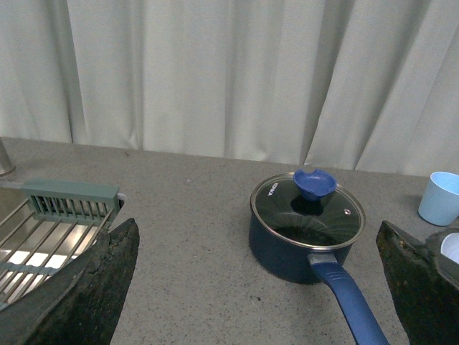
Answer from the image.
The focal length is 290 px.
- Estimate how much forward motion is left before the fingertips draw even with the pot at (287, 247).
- Approximately 7.9 inches.
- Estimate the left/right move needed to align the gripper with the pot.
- Approximately 2.7 inches to the right.
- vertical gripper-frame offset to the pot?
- Estimate: 8.0 inches down.
